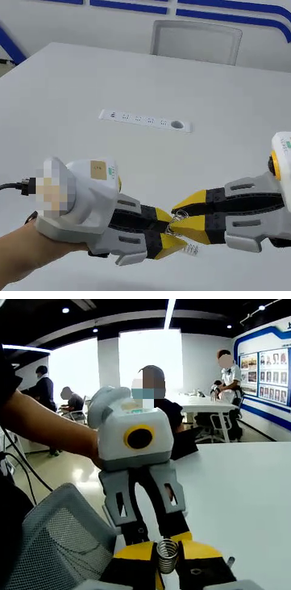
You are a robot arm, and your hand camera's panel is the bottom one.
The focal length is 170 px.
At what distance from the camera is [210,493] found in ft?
1.468

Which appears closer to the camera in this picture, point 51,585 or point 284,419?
point 51,585

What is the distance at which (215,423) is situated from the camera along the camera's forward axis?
2.331 metres

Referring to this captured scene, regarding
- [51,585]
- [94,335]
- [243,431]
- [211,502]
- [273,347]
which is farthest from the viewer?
[94,335]

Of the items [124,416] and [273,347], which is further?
[273,347]

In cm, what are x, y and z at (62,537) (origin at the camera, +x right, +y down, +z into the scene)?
(-16.0, 16.4, 25.5)

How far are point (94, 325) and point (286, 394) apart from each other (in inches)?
173.70

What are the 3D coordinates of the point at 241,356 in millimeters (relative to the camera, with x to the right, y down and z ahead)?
(2333, -2341, 3441)

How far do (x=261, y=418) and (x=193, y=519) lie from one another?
140.44 inches

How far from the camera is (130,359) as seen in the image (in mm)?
4138

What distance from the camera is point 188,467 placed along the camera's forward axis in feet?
1.981

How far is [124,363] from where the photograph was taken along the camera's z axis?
13.700ft

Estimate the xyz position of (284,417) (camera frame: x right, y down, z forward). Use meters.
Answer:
(2.362, -0.555, 2.213)

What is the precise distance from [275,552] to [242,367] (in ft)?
14.690

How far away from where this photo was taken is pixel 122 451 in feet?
0.528

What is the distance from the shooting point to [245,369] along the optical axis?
3372 millimetres

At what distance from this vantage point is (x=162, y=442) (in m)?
0.164

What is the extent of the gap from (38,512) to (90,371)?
4.833 metres

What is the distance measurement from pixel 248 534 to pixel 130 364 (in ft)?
15.023

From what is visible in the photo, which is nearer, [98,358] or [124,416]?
[124,416]

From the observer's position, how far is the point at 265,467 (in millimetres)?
532

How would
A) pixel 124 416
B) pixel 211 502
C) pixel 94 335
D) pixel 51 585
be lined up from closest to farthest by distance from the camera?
pixel 124 416 → pixel 51 585 → pixel 211 502 → pixel 94 335

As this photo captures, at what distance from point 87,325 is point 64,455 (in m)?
3.187
